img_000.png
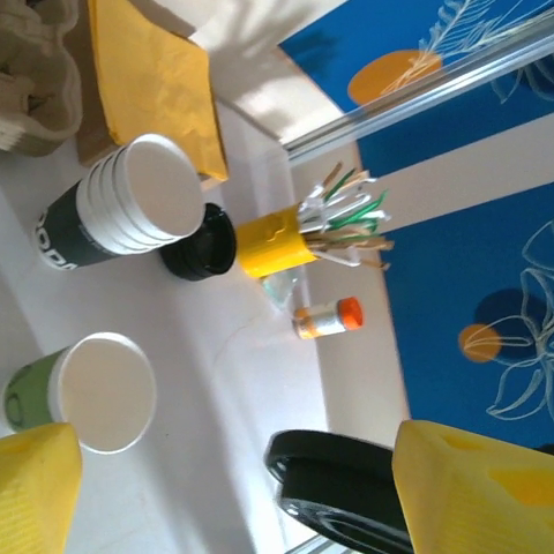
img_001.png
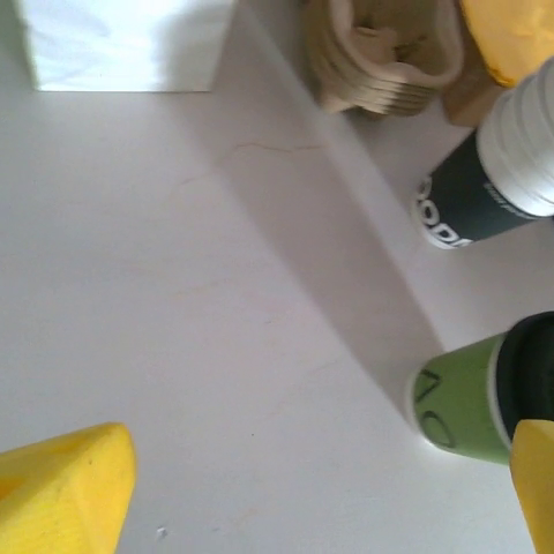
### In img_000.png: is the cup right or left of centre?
left

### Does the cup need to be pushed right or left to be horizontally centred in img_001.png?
left

